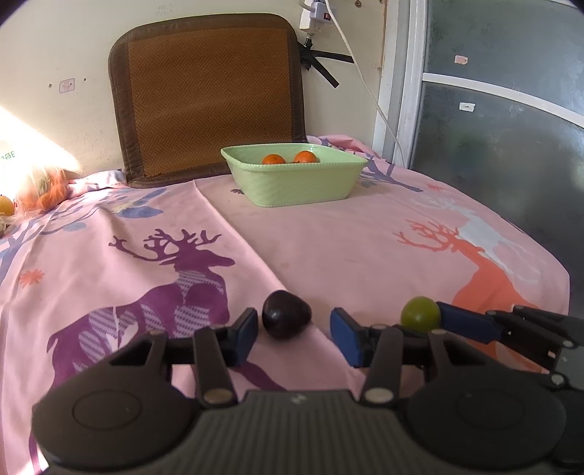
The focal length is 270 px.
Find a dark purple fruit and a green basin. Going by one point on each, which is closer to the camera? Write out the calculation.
Dark purple fruit: at (287, 313), depth ≈ 15.0 cm
Green basin: at (292, 183), depth ≈ 30.2 cm
Depths: 15.0 < 30.2
Closer to the camera: dark purple fruit
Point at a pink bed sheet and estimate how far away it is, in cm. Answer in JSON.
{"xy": [329, 241], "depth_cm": 25.7}
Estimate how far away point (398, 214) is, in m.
0.327
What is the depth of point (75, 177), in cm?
38.4
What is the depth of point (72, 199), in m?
0.354
